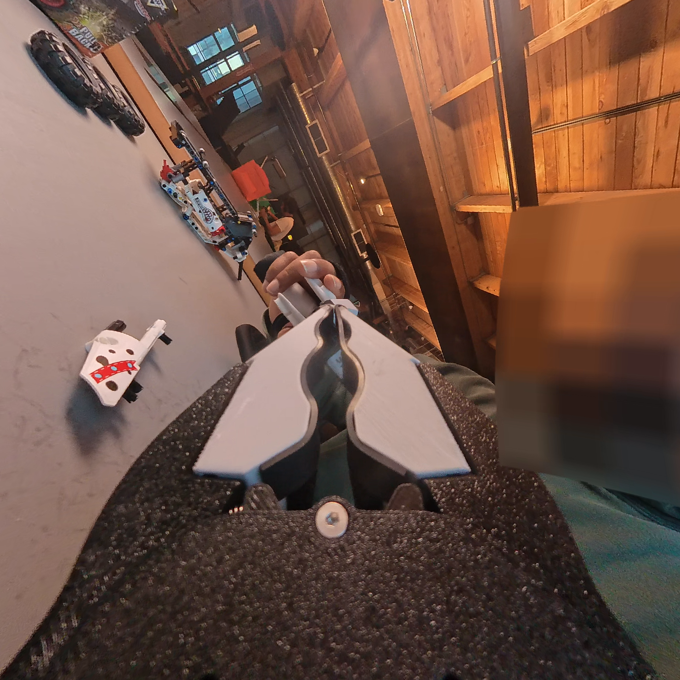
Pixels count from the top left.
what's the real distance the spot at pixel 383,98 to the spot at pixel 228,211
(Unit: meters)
Estimated: 4.032m.

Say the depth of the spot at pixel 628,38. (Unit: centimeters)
Somewhere near 185.8cm.

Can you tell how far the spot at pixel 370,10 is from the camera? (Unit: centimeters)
Close to 323.4cm.

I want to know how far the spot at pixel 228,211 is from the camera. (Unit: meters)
0.492m from the camera.

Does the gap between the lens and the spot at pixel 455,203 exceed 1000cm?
No

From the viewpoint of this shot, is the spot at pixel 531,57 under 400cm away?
Yes

